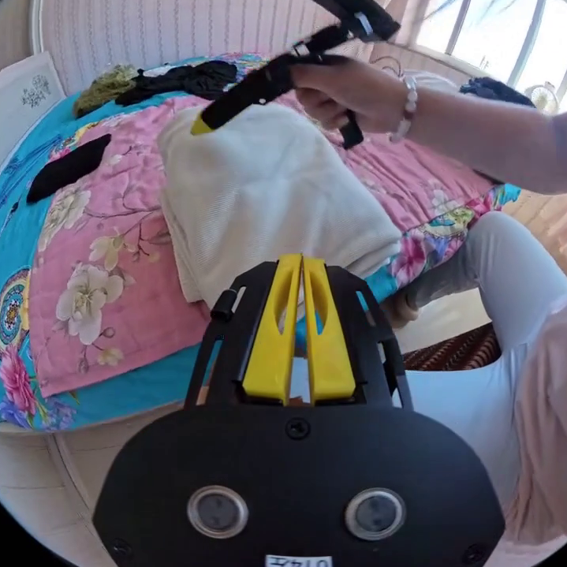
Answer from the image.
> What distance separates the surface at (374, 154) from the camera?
About 48.0 cm
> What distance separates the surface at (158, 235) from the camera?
About 32.3 cm
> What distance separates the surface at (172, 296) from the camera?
About 28.9 cm
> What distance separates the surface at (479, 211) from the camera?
About 44.6 cm
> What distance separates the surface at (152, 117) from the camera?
About 51.9 cm
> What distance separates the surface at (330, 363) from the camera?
About 7.0 cm
